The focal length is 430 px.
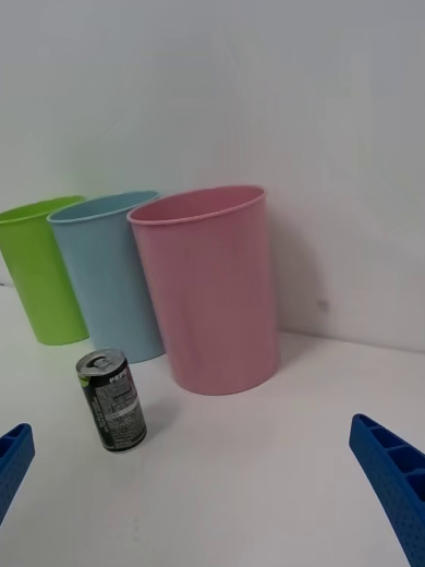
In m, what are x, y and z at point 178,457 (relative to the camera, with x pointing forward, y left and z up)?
(0.431, 0.035, -0.180)

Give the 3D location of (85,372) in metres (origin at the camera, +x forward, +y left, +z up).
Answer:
(0.418, 0.127, -0.089)

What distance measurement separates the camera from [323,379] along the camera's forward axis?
519mm

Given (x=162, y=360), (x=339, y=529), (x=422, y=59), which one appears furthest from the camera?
(x=162, y=360)

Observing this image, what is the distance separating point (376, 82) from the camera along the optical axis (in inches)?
18.02

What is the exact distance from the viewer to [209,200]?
1.908ft

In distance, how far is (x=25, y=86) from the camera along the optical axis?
758 mm

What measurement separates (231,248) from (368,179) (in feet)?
0.591

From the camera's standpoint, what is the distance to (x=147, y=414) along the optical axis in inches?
19.93

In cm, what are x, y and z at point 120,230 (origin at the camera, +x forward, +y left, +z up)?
(55.2, 11.9, 6.8)

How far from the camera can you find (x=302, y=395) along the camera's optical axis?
49.7 centimetres

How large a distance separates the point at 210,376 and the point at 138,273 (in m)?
0.173

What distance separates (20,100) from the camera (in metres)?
0.780

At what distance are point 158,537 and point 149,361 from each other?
29.8cm

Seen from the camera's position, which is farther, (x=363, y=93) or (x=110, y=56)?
(x=110, y=56)

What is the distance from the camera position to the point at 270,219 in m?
0.586

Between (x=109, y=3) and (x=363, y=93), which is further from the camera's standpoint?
(x=109, y=3)

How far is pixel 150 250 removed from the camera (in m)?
0.474

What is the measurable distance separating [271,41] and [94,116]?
32.1 cm

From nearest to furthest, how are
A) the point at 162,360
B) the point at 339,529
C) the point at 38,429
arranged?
1. the point at 339,529
2. the point at 38,429
3. the point at 162,360

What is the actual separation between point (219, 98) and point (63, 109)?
1.024 feet

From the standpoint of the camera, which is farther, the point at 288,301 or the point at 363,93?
the point at 288,301

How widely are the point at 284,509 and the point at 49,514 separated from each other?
0.220 meters
